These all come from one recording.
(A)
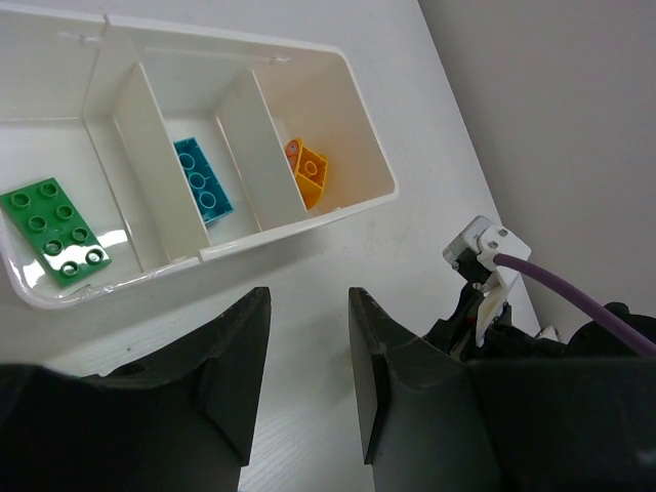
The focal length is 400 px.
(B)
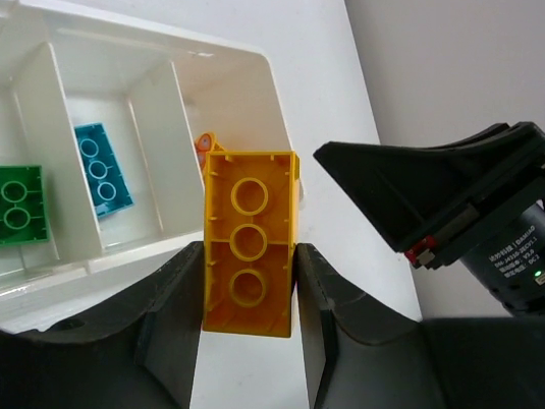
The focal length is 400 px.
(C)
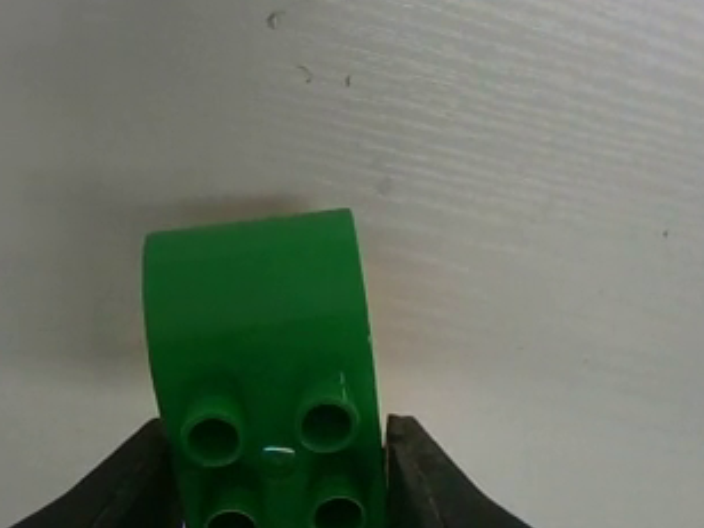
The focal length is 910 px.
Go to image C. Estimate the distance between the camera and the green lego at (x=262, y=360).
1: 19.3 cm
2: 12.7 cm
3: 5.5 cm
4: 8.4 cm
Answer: 2
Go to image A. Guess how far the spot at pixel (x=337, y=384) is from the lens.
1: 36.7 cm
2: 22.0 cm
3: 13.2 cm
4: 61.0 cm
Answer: 1
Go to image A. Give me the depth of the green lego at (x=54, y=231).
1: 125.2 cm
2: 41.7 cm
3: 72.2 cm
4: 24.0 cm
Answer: 4
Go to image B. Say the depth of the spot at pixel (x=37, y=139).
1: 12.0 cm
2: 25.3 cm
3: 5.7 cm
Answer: 2
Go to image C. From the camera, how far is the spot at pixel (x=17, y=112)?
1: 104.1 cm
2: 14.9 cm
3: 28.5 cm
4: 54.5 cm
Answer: 2
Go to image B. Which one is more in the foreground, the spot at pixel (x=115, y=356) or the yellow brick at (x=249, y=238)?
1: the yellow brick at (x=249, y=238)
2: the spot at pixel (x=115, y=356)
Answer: 2
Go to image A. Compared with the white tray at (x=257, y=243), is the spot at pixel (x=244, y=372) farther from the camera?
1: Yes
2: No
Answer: 2
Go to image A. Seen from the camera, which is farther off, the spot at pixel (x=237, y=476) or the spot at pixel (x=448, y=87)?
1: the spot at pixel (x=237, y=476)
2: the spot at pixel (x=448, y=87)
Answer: 2
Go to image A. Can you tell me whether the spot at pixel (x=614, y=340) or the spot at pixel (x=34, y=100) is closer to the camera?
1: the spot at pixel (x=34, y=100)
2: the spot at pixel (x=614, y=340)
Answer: 2
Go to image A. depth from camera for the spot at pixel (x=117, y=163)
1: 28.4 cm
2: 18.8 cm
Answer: 1
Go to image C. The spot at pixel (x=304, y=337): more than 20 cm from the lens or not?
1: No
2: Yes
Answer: 1
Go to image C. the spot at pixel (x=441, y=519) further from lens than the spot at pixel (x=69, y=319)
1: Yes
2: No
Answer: 2
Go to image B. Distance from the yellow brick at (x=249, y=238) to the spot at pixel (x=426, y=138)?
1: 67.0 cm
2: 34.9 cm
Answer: 1
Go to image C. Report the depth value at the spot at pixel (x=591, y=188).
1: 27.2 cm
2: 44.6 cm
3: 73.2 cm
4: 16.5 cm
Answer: 4
